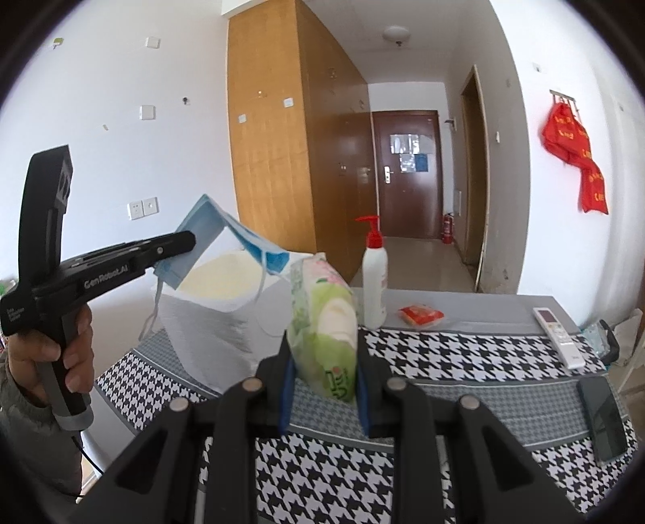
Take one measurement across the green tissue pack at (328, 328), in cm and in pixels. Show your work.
Real size ~ 3.0 cm
Edges: (288, 327), (357, 329)
Size in the image = sqrt((357 - 288)**2 + (329 - 327)**2) = 69 px
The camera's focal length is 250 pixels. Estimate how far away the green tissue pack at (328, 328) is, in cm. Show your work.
Depth = focal length * real size / size in the image = 250 * 3.0 / 69 = 10.9 cm
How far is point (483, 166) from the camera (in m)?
2.055
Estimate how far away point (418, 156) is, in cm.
325.9
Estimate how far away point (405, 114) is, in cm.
305.0
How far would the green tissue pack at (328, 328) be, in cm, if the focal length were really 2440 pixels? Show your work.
Depth = focal length * real size / size in the image = 2440 * 3.0 / 69 = 106.1 cm
